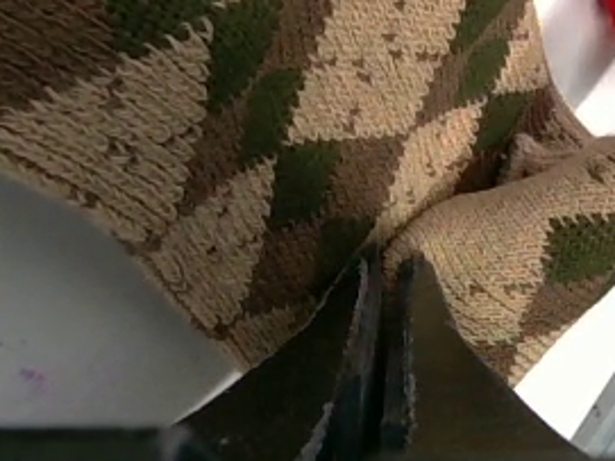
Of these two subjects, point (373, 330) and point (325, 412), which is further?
point (373, 330)

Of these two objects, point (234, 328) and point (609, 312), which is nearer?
point (234, 328)

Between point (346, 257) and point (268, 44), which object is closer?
point (268, 44)

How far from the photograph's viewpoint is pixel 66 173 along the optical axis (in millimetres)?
97

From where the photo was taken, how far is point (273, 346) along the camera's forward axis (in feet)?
0.452

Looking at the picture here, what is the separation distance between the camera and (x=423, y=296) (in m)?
0.121

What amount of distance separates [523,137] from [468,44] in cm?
2.9

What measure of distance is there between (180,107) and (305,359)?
0.031 meters

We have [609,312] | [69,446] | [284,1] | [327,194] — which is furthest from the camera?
[609,312]

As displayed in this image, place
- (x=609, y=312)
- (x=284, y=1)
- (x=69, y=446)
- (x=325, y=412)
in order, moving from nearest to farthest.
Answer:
(x=69, y=446)
(x=325, y=412)
(x=284, y=1)
(x=609, y=312)

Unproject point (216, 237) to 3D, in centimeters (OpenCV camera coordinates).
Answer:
(-1.1, 0.1, 11.9)

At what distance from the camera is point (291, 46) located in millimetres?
111

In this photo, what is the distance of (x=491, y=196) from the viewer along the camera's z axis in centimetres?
14.6

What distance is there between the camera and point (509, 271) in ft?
0.467

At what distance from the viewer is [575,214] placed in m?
0.140

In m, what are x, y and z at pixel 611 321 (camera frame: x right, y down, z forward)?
(0.090, 0.027, 0.256)

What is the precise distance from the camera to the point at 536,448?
0.245 ft

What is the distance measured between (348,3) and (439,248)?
0.046m

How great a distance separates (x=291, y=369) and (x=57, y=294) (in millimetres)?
34

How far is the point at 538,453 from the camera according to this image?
7.4 centimetres

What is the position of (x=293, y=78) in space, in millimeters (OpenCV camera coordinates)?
(-2, -20, 114)

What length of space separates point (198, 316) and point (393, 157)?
1.45 inches
